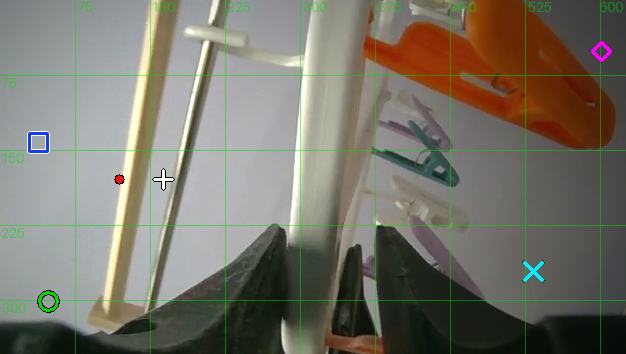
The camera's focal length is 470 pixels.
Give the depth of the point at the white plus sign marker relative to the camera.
Approx. 58.2 cm
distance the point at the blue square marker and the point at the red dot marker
Approx. 10.0 cm
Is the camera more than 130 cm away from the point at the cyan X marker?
No
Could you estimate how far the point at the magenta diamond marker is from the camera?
Approx. 55.5 cm
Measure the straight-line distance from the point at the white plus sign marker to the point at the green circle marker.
Approx. 22.0 cm
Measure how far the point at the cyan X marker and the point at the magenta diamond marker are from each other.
Approx. 29.5 cm
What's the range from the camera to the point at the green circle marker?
Approx. 62.0 cm
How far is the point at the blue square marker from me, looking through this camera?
Approx. 57.4 cm
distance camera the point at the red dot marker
Approx. 58.6 cm
